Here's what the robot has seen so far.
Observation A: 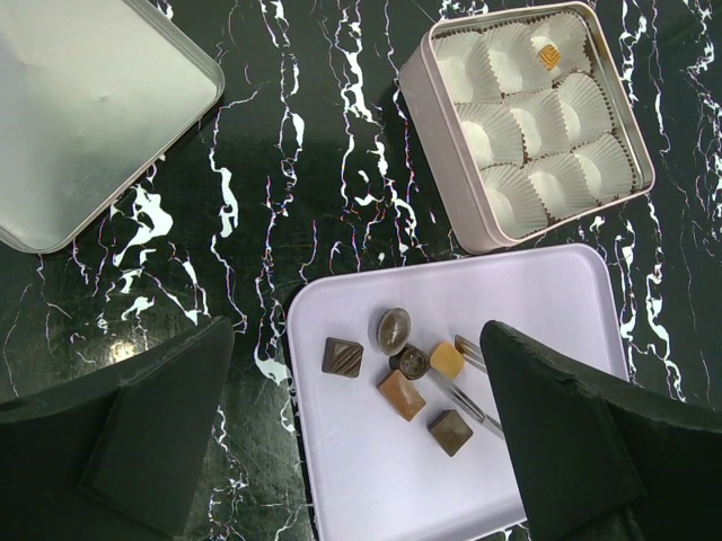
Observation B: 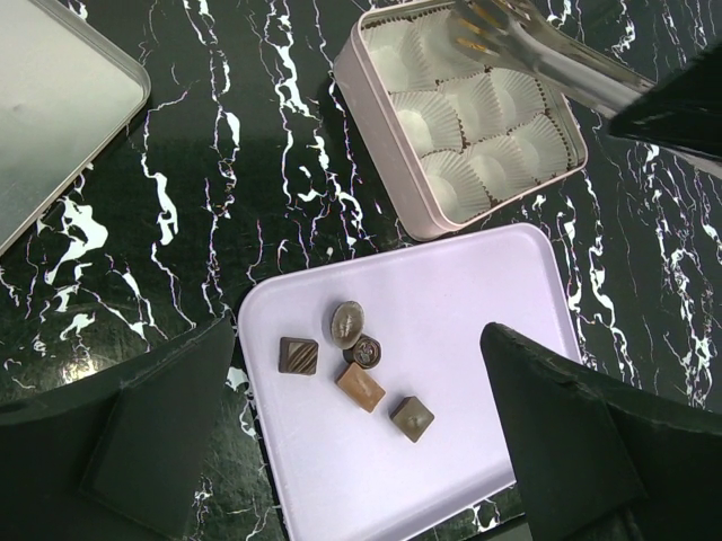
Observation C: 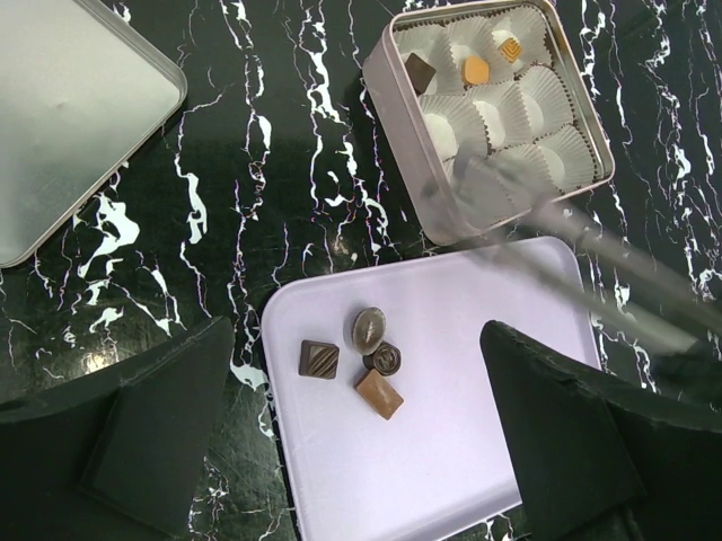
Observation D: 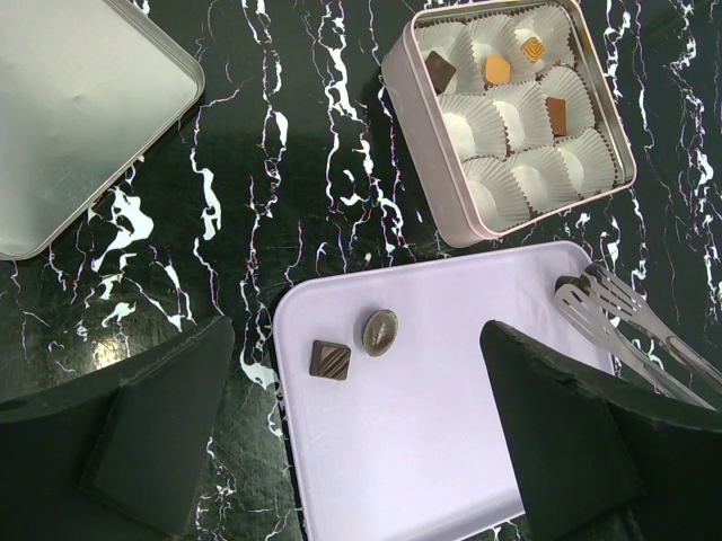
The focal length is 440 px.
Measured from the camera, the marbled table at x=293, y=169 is 0.341 m away.
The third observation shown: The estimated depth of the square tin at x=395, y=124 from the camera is 0.364 m.
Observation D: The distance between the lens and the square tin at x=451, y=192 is 0.343 m.
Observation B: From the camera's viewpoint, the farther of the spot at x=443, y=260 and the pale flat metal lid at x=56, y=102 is the spot at x=443, y=260.
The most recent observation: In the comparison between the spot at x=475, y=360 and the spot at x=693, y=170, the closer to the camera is the spot at x=475, y=360.
